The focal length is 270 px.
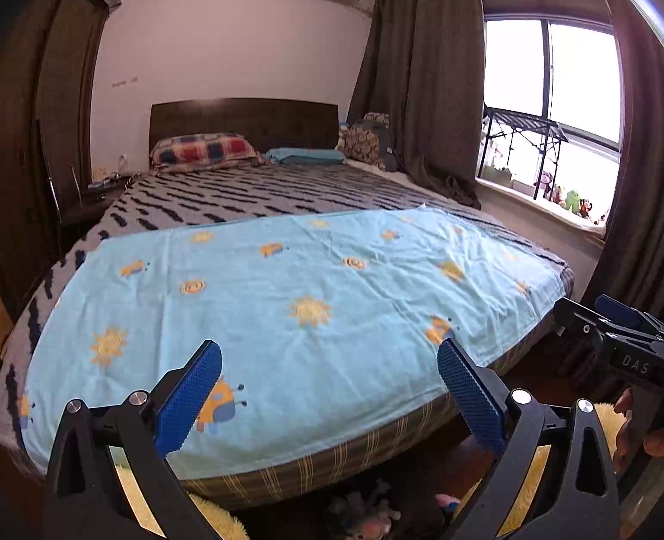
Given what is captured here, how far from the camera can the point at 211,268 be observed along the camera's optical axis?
0.436 meters

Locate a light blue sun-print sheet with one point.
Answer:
[287,300]

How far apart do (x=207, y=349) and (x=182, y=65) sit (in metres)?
2.159

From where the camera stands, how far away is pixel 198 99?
1.443 meters

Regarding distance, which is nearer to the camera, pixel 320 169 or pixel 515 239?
pixel 515 239

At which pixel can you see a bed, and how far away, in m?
[287, 191], 0.975 m

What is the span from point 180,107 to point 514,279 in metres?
2.089

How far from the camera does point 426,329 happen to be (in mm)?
339

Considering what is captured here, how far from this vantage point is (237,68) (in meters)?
1.464

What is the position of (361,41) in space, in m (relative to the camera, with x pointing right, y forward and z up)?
(0.266, 1.702, 2.017)

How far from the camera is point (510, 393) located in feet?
0.213

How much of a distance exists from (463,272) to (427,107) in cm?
135.5

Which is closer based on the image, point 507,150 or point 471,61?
point 471,61

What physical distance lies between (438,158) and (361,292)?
130.2 cm

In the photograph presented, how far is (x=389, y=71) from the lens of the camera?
1575 mm

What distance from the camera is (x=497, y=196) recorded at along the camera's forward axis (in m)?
1.209

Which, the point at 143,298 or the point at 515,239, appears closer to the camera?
the point at 143,298

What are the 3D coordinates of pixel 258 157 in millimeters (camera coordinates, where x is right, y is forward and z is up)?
(-448, 1489, 691)

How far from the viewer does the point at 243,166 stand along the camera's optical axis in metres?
1.452
